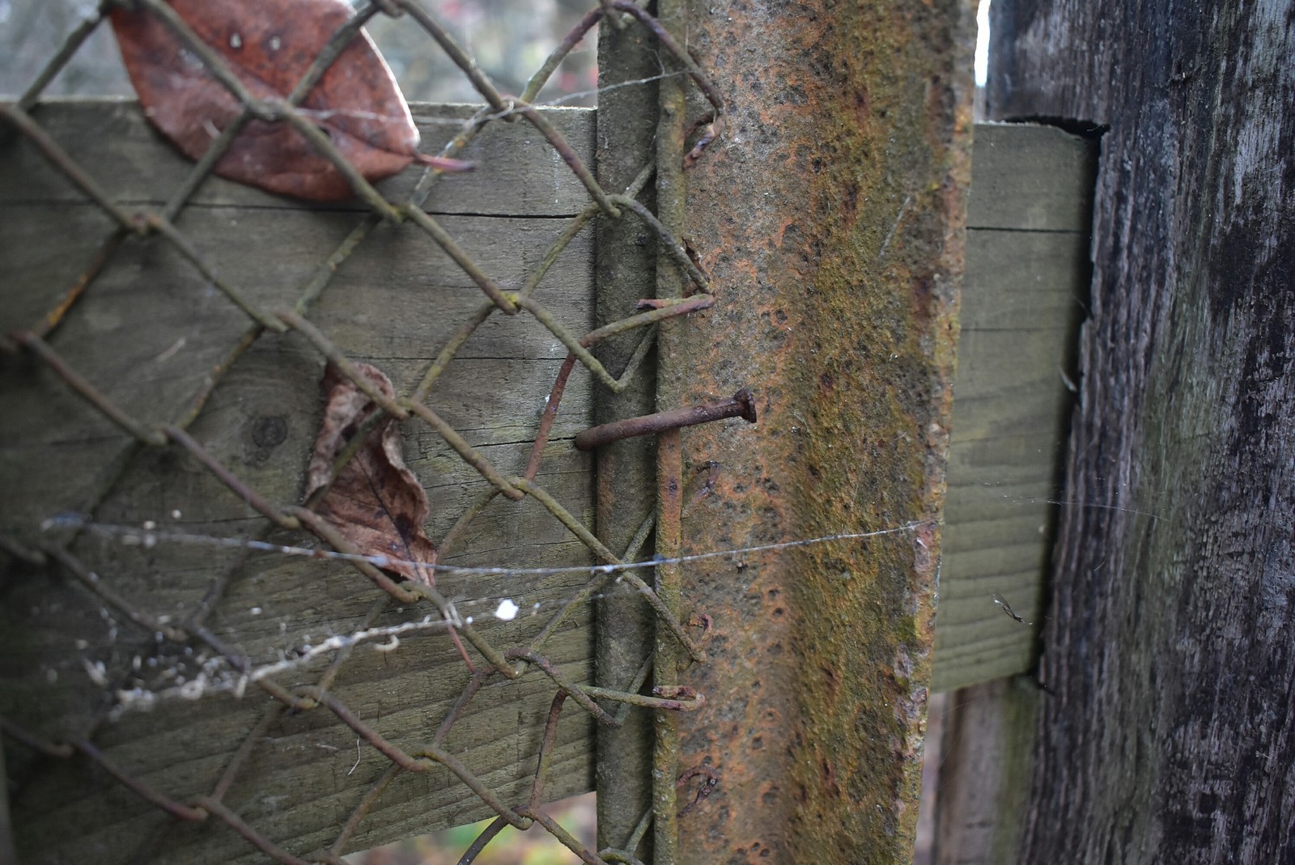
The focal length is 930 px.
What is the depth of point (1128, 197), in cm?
25.7
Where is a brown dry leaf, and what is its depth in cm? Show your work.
Location: (371, 481)
Endpoints: (329, 364), (412, 579)
Apparent span = sqrt((412 - 329)^2 + (579 - 364)^2) = 230 px
Actual span ≈ 4.9 cm
Depth = focal length * actual span / apparent span = 930 * 4.9 / 230 = 19.8 cm
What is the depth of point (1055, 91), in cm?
27.4
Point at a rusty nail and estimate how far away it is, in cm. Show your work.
Location: (668, 420)
Endpoints: (575, 440), (754, 401)
Apparent span = sqrt((754 - 575)^2 + (440 - 401)^2) = 183 px
Actual span ≈ 4.1 cm
Depth = focal length * actual span / apparent span = 930 * 4.1 / 183 = 20.8 cm
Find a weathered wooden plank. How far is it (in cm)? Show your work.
Location: (1009, 392)
Endpoints: (982, 680), (1040, 129)
Apparent span = sqrt((1040 - 982)^2 + (680 - 129)^2) = 554 px
Actual span ≈ 16.2 cm
Depth = focal length * actual span / apparent span = 930 * 16.2 / 554 = 27.2 cm
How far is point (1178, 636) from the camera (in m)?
0.251
